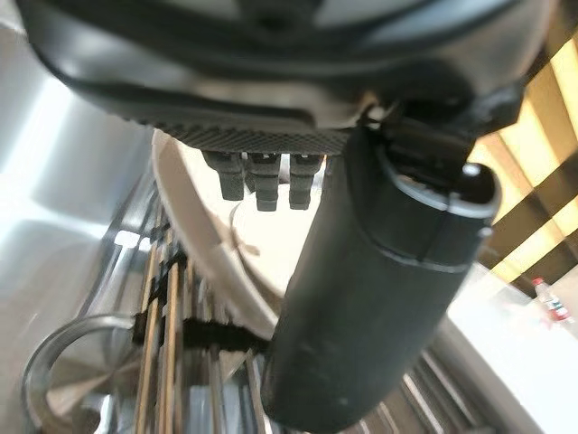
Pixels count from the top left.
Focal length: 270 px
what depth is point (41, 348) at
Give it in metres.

0.132 m from the camera.

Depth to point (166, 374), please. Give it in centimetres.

I'd say 14.2 cm.

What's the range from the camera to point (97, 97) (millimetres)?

Roughly 49 mm from the viewpoint.

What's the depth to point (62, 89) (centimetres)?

Looks like 26.6 cm.

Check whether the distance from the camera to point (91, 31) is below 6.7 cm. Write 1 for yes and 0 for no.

1

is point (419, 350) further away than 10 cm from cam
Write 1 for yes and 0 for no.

0

